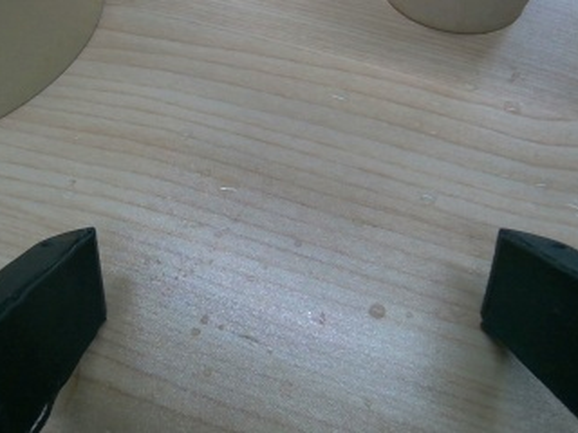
what is distance of the spot at <533, 71> to the camera
Give it in inches. around 5.6 inches
How far is the spot at <273, 152> from me, looking through this camera? Give it in inches. around 4.7 inches
From the camera, how far is the spot at <526, 123>? Give it in inches. around 5.2 inches
Tell me the distance from the viewpoint to the spot at <522, 82>. Give it in inches. around 5.5 inches
Is the spot at <98, 132> at a shallower depth than the spot at <246, 40>? yes
Distance between the spot at <273, 152> and the spot at <98, 132> please
Give it in inches. around 2.2 inches
Range to the spot at <31, 65>? Give it in inches. around 4.7 inches
Find the distance between the spot at <533, 71> and the spot at <31, 65>. Give it in inches. around 6.6 inches
